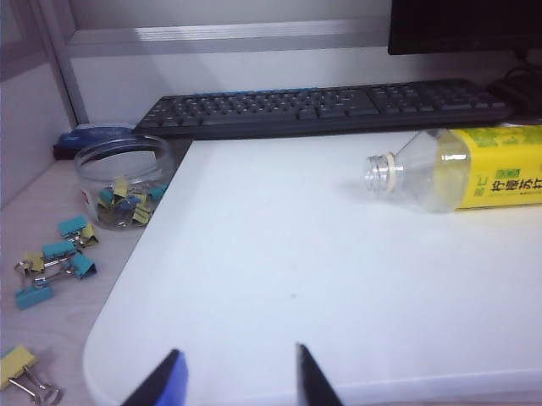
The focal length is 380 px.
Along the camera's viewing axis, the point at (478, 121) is forty-five centimetres out.
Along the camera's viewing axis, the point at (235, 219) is thirty-two centimetres out.
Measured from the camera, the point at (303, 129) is forty-five centimetres away.
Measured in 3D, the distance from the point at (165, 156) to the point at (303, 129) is sixteen centimetres.
